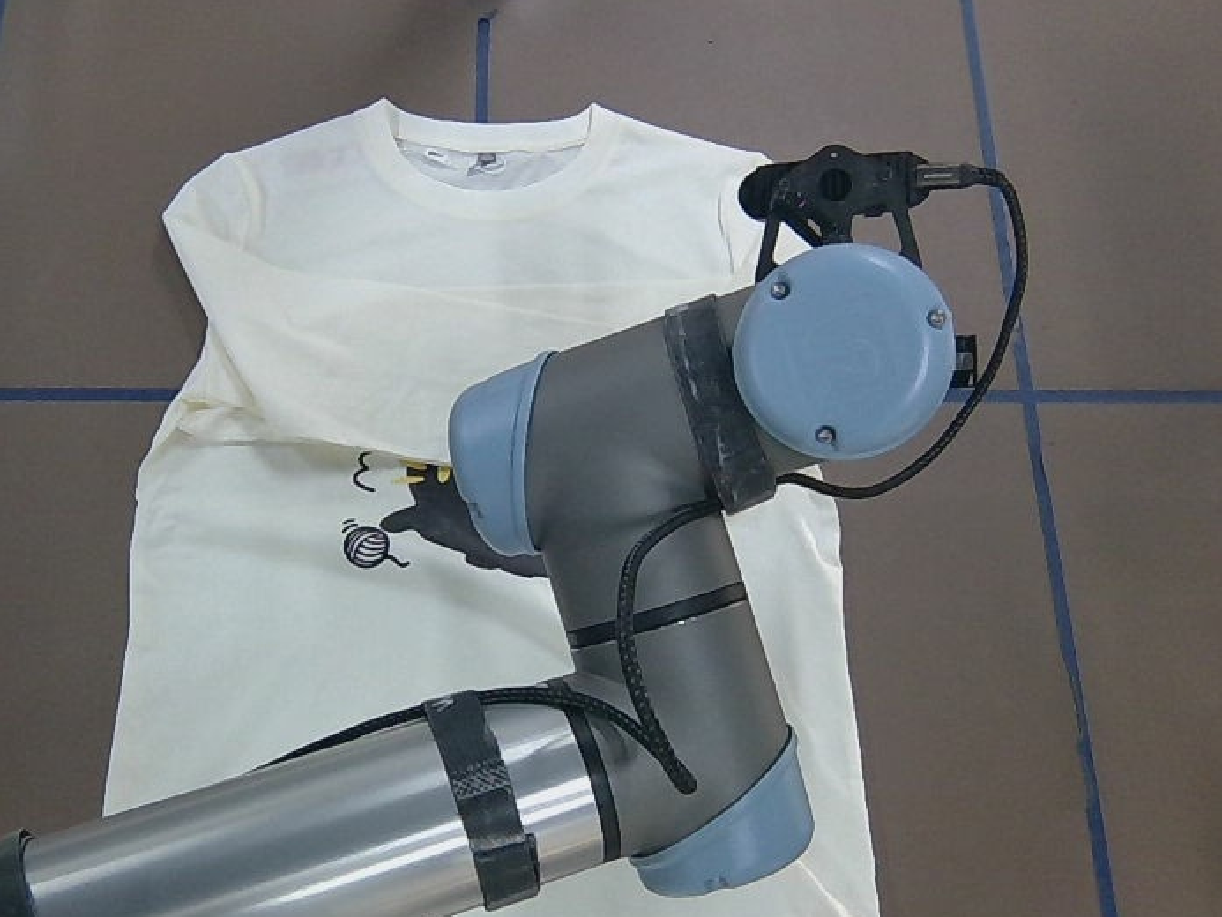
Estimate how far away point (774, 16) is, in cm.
102.8
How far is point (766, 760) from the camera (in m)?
0.469
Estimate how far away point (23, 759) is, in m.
0.799
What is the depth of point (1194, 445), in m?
0.893
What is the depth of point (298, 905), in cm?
43.6
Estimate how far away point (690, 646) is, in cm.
46.7
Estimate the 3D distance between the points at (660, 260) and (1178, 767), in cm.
50.2
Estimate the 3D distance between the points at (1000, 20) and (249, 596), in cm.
77.5
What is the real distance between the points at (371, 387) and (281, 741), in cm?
26.2
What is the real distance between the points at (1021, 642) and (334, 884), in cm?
57.4
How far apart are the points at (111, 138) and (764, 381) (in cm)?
73.0
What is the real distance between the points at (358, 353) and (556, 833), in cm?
52.8
